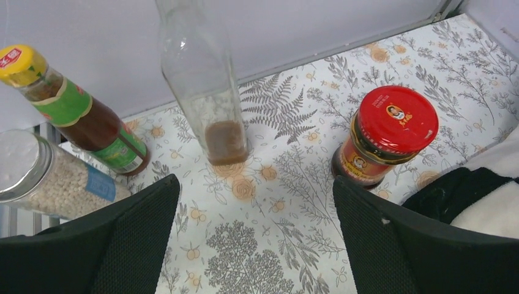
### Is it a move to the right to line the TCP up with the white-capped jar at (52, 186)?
nope

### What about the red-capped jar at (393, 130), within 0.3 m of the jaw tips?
yep

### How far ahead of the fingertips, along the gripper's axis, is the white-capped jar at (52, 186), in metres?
The approach-axis offset between the TCP and the white-capped jar at (52, 186) is 0.037 m.

